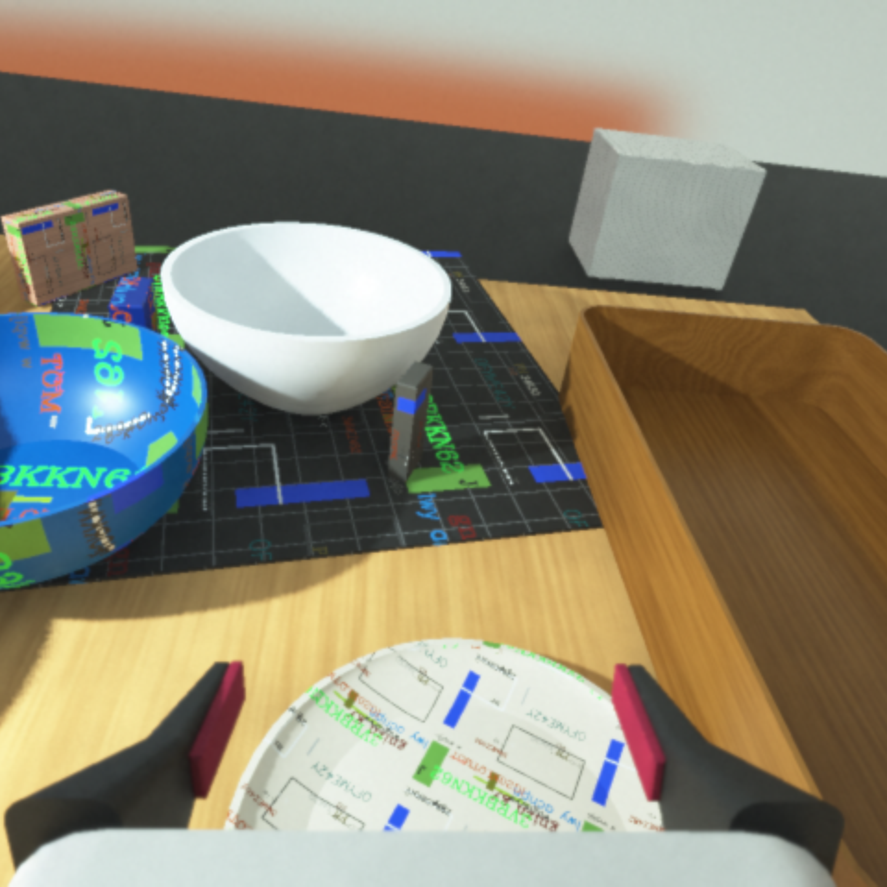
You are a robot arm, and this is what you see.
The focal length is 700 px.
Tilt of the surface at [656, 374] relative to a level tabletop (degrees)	90
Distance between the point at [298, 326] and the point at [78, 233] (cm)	17
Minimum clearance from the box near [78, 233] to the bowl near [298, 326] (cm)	12
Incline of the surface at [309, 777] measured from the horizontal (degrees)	16
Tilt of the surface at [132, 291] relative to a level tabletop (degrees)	0
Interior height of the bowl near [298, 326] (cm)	7
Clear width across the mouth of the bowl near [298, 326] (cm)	14
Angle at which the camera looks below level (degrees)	36
